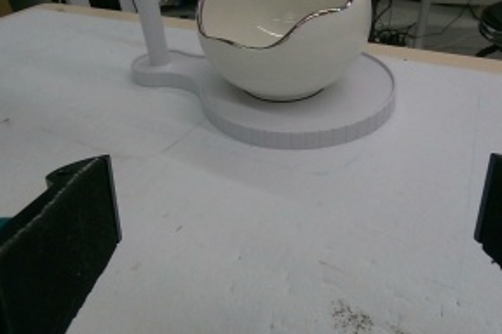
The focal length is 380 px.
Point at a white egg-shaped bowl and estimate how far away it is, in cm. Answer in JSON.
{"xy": [284, 13], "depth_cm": 32.9}
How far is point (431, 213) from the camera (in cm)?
21.9
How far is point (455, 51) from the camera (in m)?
1.857
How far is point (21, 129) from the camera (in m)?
0.321
